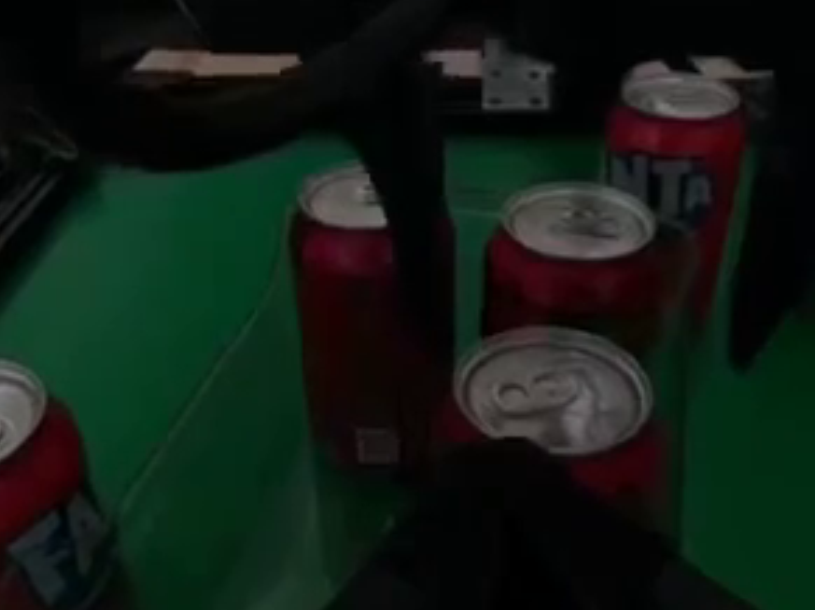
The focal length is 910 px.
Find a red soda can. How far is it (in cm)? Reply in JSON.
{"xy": [575, 261], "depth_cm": 31.0}
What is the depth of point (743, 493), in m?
0.39
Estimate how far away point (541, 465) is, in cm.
9.6
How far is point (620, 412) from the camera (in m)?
0.25
